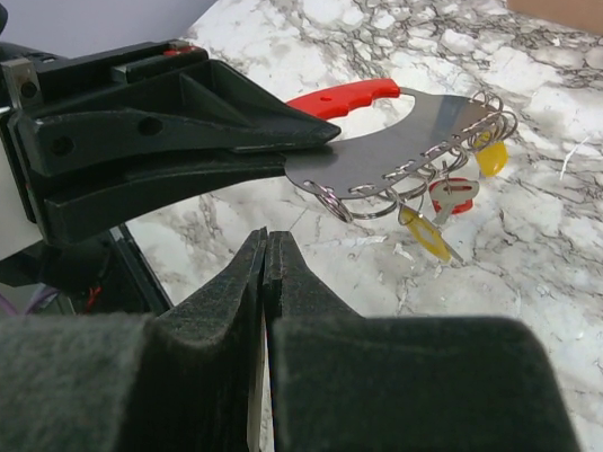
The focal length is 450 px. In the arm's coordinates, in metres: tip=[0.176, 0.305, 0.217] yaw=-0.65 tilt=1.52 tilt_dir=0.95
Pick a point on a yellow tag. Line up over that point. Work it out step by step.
Yellow tag: at (418, 226)
Where the gripper would land: (409, 368)
Error right in the image ≈ 0.041 m
Error up in the image ≈ 0.025 m
Image right, in the arm's axes = (cos(yaw), sin(yaw)) = (cos(-0.65), sin(-0.65)) = (0.796, -0.605)
Image up, in the arm's axes = (-sin(yaw), cos(yaw)) = (0.605, 0.796)
Move = error right × image right + error up × image up = 0.041 × (0.796, -0.605) + 0.025 × (0.605, 0.796) = (0.048, -0.005) m
New position = tip + move = (0.176, 0.305) + (0.048, -0.005) = (0.224, 0.300) m
Distance to move = √(0.048² + (-0.005)²) = 0.048 m
Already lined up (within 0.02 m)? 0.048 ≥ 0.02, so no
